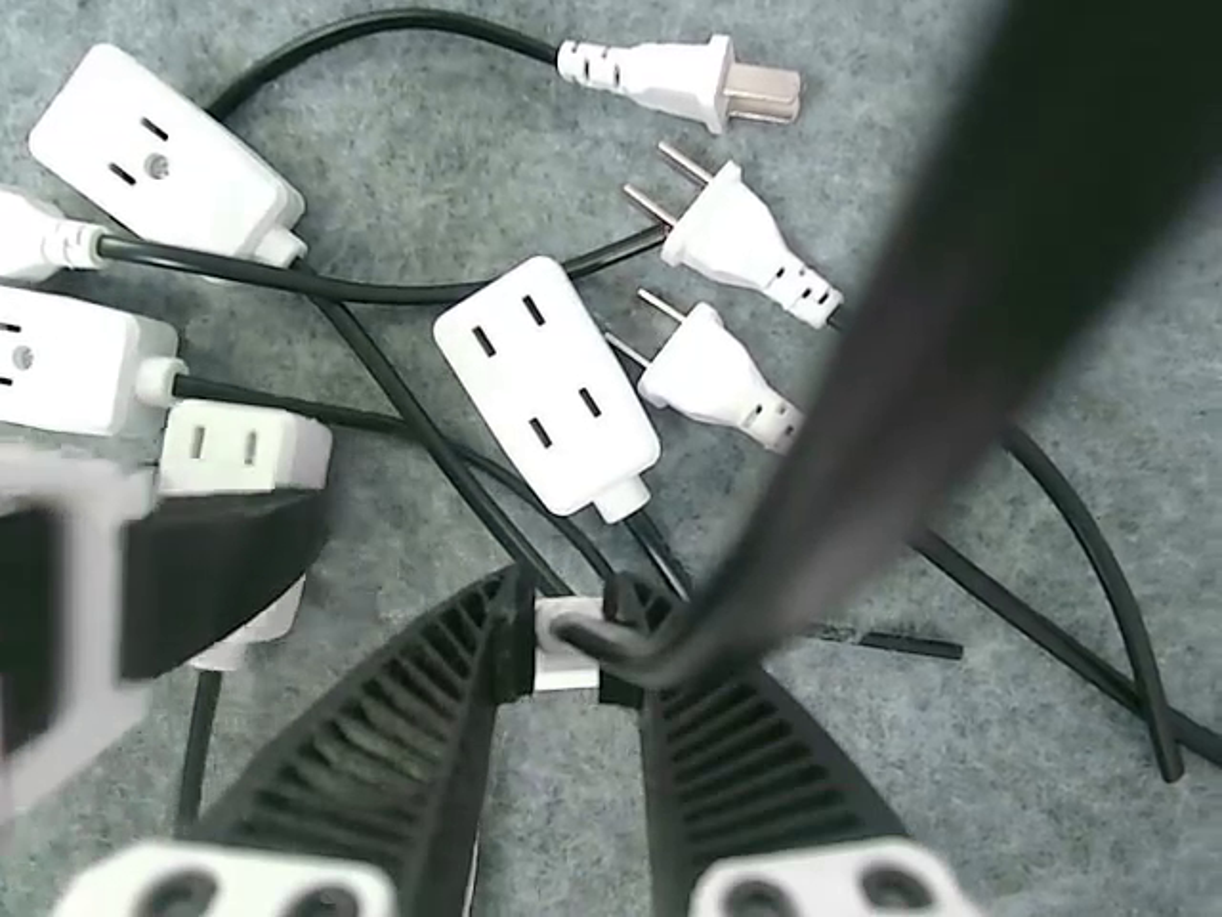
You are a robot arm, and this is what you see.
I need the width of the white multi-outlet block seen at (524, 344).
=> It's about 2.9 cm across.
